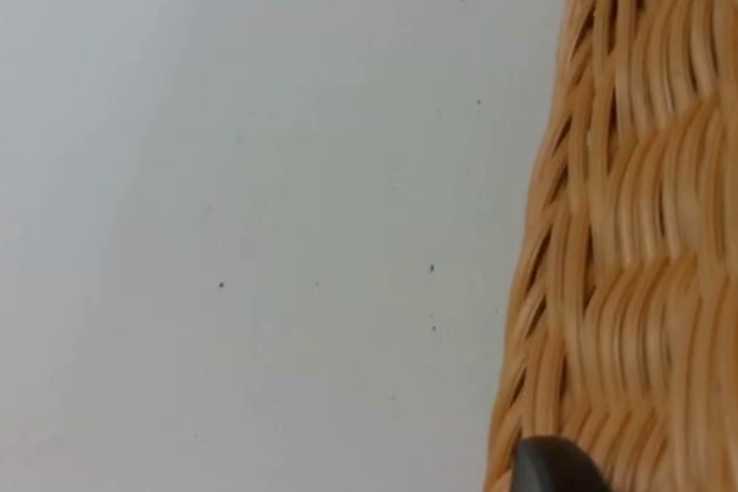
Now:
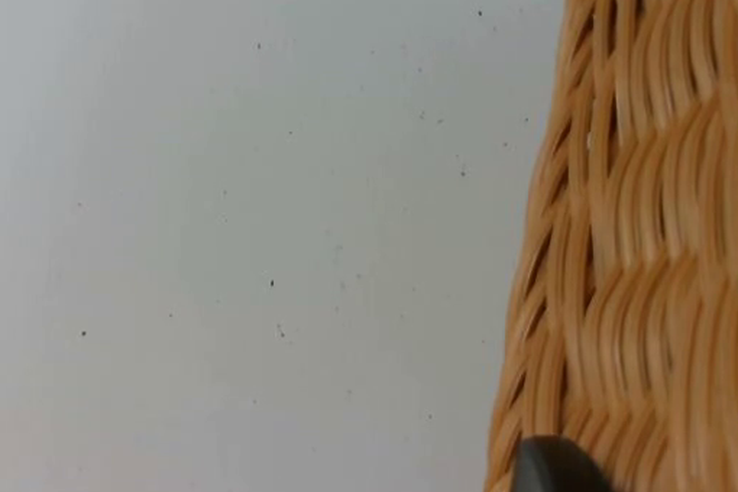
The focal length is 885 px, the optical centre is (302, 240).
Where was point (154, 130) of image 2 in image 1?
[324, 82]
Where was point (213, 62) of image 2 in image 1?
[399, 19]
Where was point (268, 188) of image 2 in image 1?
[436, 170]
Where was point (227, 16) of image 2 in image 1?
out of view
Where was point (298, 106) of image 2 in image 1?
[483, 85]
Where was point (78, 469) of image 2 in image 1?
[184, 445]
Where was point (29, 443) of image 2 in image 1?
[136, 405]
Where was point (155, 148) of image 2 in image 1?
[322, 102]
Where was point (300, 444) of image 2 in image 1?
[426, 465]
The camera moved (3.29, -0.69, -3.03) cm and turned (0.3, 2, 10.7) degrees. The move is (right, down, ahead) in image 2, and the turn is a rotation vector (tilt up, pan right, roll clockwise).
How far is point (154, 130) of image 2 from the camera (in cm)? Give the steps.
Same point in image 1: (324, 82)
Lens distortion: small
Corrected for the turn = (324, 82) rotated by (-0.3, -2, -10.7) degrees = (264, 88)
Shift in x = 264 - 154 = 110 px
Pixels from centre = 264 - 302 = -38 px
Depth = (focal length · move right - pixels from centre · move ahead) / shift = (885 · 3.29 - (-38) · (-3.03)) / 110 = (2911.65 - 115.14) / 110 = 2796.51 / 110 = 25.4 cm
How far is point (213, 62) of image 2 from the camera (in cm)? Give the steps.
Same point in image 1: (399, 19)
Lens distortion: small
Corrected for the turn = (399, 19) rotated by (-0.3, -2, -10.7) degrees = (326, 13)
Shift in x = 326 - 213 = 113 px
Pixels from centre = 326 - 302 = 24 px
Depth = (focal length · move right - pixels from centre · move ahead) / shift = (885 · 3.29 - 24 · (-3.03)) / 113 = (2911.65 - (-72.72)) / 113 = 2984.37 / 113 = 26.4 cm
